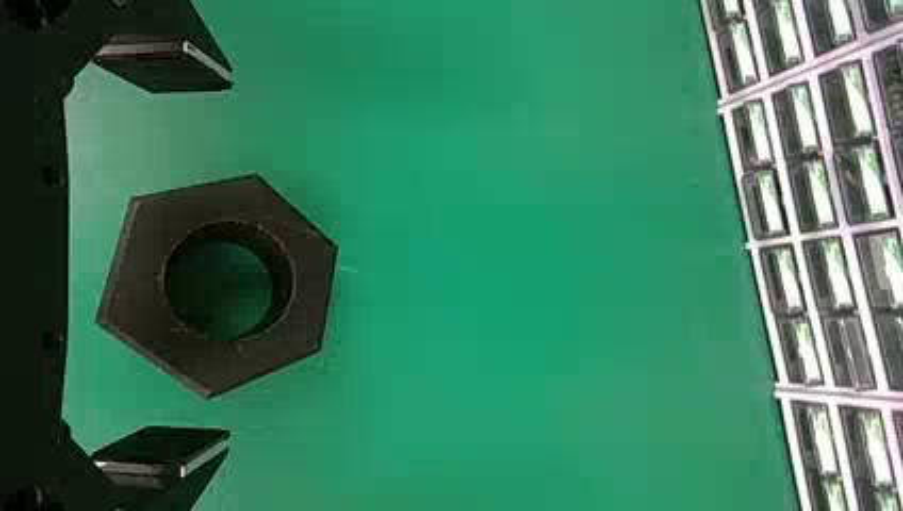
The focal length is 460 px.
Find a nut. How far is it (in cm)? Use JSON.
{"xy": [307, 288], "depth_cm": 20.9}
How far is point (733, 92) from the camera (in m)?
0.520
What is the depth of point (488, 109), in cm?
34.4
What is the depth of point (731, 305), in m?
0.491
